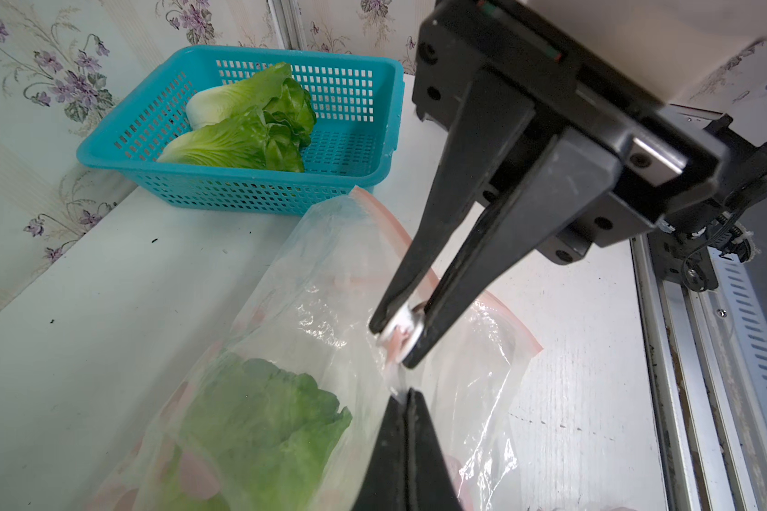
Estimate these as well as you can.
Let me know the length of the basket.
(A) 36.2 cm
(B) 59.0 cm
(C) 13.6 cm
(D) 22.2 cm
A
